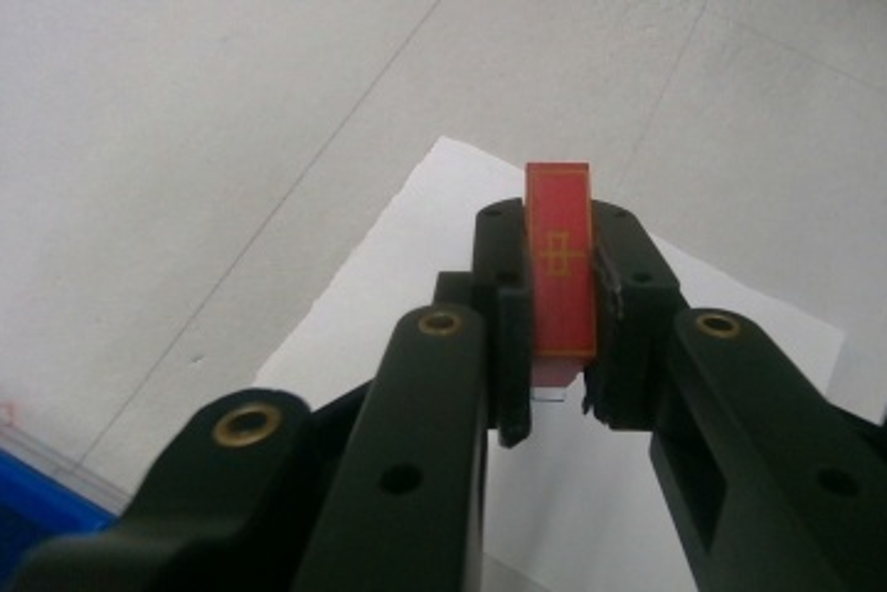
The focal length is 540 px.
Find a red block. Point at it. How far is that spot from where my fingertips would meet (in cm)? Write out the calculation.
Where the fingertips would meet: pixel (536, 272), depth ≈ 10.8 cm
Red block: pixel (558, 178), depth ≈ 10.4 cm
Ahead = object depth − fingertip depth = 10.4 − 10.8 = -0.4 cm
Right of the fingertips ≈ 0.4 cm
Down from the fingertips ≈ -1.8 cm
Distance = √(ahead² + right² + down²) = √((-0.4)² + 0.4² + (-1.8)²) = 1.9 cm
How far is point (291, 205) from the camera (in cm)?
16.5
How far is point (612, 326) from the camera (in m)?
0.09
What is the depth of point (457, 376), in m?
0.07
